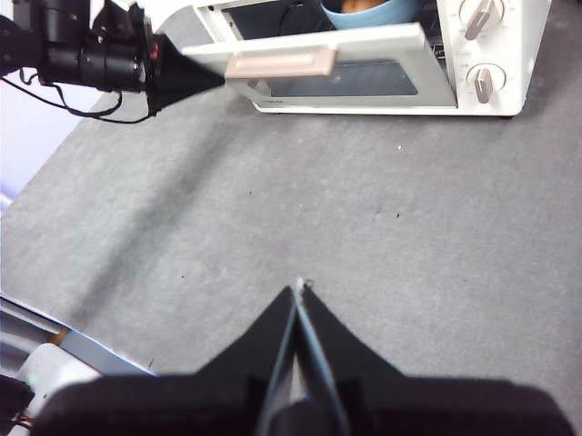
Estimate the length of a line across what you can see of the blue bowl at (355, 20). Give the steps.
Actual span ≈ 9.3 cm
Edge pixels: (326, 14), (415, 14)
Span in pixels = 415 - 326 = 89 px
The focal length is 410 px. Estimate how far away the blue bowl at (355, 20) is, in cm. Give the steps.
Distance from the camera = focal length · actual span / span in pixels = 410 · 9.3 / 89 = 42.8 cm
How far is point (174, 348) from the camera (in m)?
0.480
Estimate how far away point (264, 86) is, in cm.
60.0
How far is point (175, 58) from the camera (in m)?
0.480
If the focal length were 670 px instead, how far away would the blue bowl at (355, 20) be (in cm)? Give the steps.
Distance from the camera = focal length · actual span / span in pixels = 670 · 9.3 / 89 = 70.0 cm
